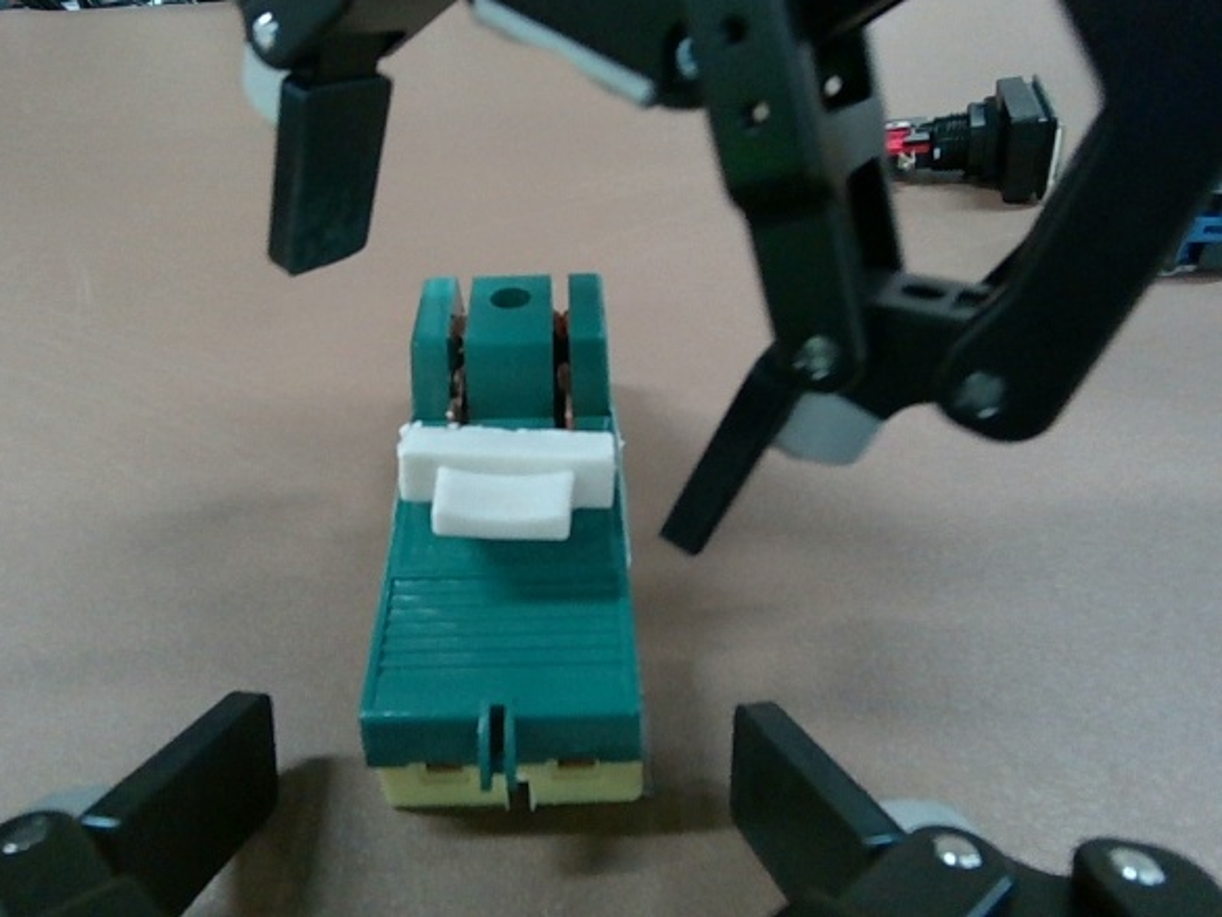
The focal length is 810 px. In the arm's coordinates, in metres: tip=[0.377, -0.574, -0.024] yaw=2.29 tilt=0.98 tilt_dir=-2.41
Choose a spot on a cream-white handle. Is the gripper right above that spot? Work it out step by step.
Cream-white handle: pixel (506, 483)
Spot straight below the gripper: (509, 730)
Error right in the picture ≈ 0.003 m
Error up in the picture ≈ 0.012 m
Picture right, in the arm's axes = (cos(yaw), sin(yaw)) = (cos(2.29), sin(2.29)) = (-0.659, 0.752)
Picture up, in the arm's axes = (-sin(yaw), cos(yaw)) = (-0.752, -0.659)
Move = error right × picture right + error up × picture up = 0.003 × (-0.659, 0.752) + 0.012 × (-0.752, -0.659) = (-0.011, -0.006) m
Goal = tip + move = (0.377, -0.574) + (-0.011, -0.006) = (0.366, -0.580) m
Length of the move = √((-0.011)² + (-0.006)²) = 0.013 m
Lined up (within 0.02 m)? 0.013 < 0.02, so yes
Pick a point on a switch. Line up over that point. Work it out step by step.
Switch: pixel (506, 625)
Spot straight below the gripper: (509, 730)
Error right in the picture ≈ 0.003 m
Error up in the picture ≈ -0.006 m (as if seen from straight overhead; perspective puts the point's pixel above the landing spot)
Picture right, in the arm's axes = (cos(yaw), sin(yaw)) = (cos(2.29), sin(2.29)) = (-0.659, 0.752)
Picture up, in the arm's axes = (-sin(yaw), cos(yaw)) = (-0.752, -0.659)
Move = error right × picture right + error up × picture up = 0.003 × (-0.659, 0.752) + (-0.006) × (-0.752, -0.659) = (0.003, 0.006) m
Goal = tip + move = (0.377, -0.574) + (0.003, 0.006) = (0.380, -0.568) m
Length of the move = √(0.003² + 0.006²) = 0.007 m
Lined up before moving (within 0.02 m)? 0.007 < 0.02, so yes
